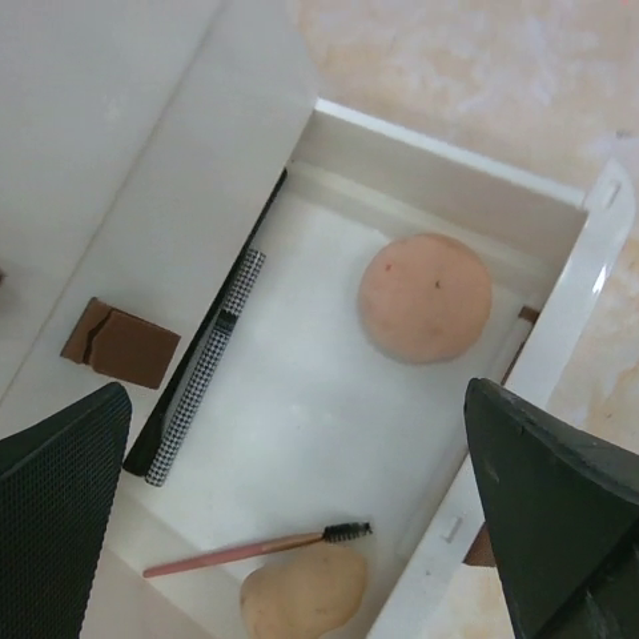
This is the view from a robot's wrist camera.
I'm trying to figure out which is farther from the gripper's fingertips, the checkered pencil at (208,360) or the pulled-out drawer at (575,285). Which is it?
checkered pencil

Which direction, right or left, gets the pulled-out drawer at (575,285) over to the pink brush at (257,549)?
left

